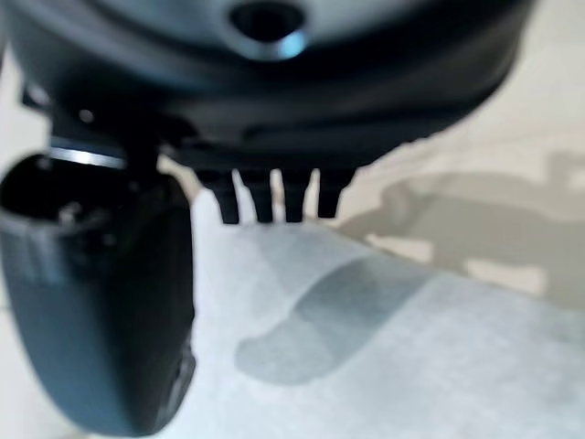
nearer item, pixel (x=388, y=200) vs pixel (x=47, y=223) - Pixel (x=47, y=223).
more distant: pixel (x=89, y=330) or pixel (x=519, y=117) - Pixel (x=519, y=117).
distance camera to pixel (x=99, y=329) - 67 millimetres.
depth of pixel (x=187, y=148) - 70 millimetres.
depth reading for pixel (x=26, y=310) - 63 millimetres.
